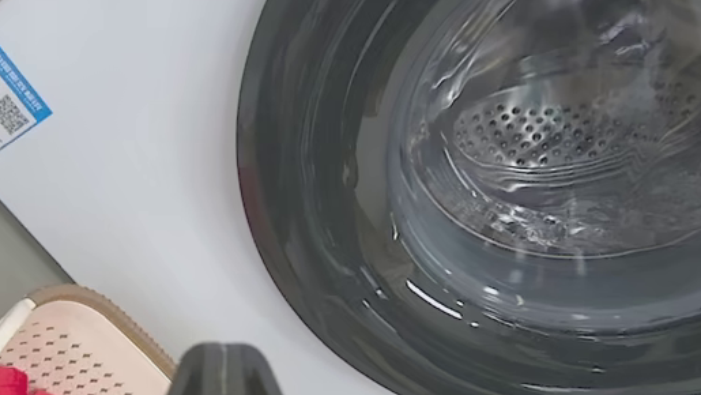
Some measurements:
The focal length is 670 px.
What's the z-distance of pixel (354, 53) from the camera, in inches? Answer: About 17.4 in
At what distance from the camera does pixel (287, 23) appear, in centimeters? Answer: About 42.3 cm
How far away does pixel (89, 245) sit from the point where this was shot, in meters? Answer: About 0.576 m
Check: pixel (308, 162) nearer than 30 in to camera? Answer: Yes
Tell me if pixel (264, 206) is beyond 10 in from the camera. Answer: Yes
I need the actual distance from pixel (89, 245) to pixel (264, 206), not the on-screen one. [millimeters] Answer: About 195 mm
